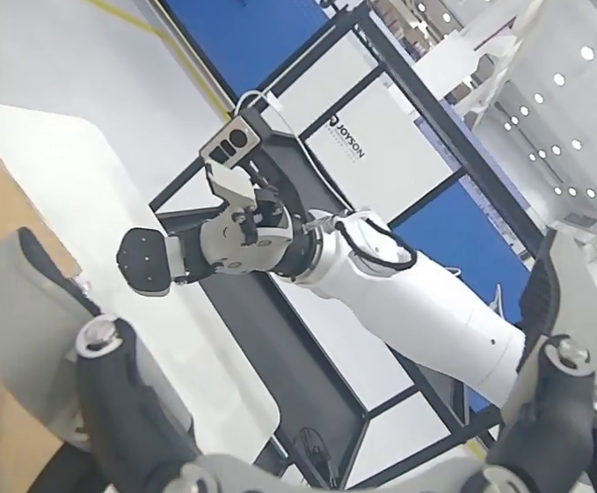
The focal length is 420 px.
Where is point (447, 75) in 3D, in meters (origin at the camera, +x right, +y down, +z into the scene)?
(1.652, -1.907, 4.433)

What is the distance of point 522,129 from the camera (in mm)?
5317

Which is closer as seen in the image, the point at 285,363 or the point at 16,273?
the point at 16,273

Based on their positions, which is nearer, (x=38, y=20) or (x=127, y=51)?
(x=38, y=20)

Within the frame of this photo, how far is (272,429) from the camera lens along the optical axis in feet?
2.166

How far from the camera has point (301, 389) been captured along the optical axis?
3.679 feet

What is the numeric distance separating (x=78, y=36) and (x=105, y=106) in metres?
0.534

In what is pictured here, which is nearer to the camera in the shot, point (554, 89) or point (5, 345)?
point (5, 345)

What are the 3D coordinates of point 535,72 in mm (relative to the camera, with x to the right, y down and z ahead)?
(3122, -2292, 5097)

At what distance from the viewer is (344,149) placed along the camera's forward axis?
3056 mm

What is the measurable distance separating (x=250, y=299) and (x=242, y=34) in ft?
8.819

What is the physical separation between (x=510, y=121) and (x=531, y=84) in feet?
1.791

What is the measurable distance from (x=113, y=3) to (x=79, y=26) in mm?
724

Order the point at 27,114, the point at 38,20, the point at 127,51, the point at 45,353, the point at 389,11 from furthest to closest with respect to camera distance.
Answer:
the point at 389,11 → the point at 127,51 → the point at 38,20 → the point at 27,114 → the point at 45,353

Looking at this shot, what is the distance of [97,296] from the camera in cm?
53.9

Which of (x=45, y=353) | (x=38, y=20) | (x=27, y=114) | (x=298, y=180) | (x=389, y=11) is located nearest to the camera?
(x=45, y=353)

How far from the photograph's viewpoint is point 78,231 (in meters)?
0.571

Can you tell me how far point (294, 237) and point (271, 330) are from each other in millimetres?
847

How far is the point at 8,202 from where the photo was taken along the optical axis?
0.302 metres

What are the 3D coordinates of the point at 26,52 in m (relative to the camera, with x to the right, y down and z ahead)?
(-1.163, -0.826, 1.810)

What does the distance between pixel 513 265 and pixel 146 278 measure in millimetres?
2890

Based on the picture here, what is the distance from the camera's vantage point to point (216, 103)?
10.546 feet

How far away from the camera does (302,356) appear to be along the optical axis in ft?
3.975
